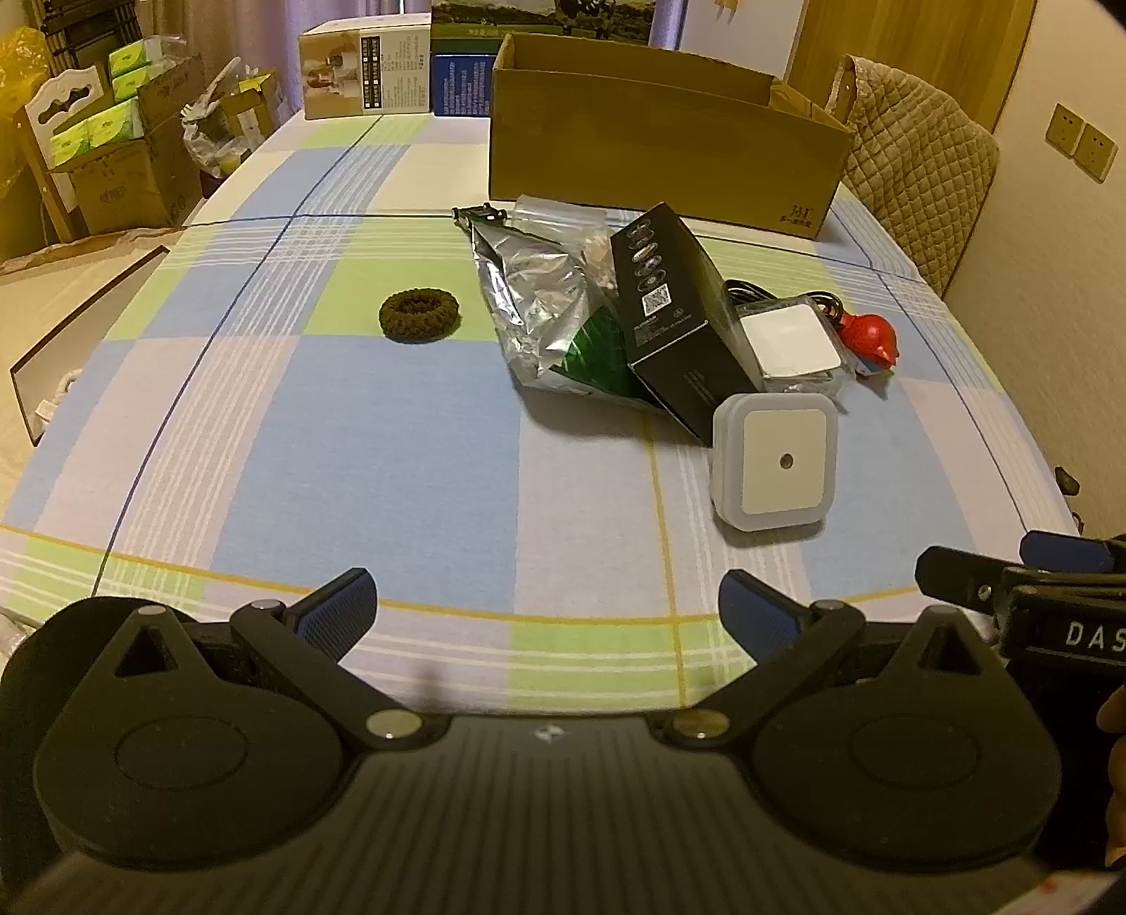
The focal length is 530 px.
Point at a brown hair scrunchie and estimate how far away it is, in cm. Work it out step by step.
Position in the image: (416, 312)
Endpoints: (379, 314), (458, 314)
Apparent span = 458 - 379 = 79 px
Real span ~ 5.0 cm
Distance = focal length * real span / apparent span = 530 * 5.0 / 79 = 33.5 cm
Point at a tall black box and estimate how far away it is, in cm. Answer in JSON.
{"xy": [690, 350], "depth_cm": 23.2}
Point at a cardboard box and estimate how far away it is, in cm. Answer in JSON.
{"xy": [592, 122], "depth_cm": 37.8}
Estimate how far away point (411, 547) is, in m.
0.232
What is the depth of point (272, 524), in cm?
23.0
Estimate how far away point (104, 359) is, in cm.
28.6
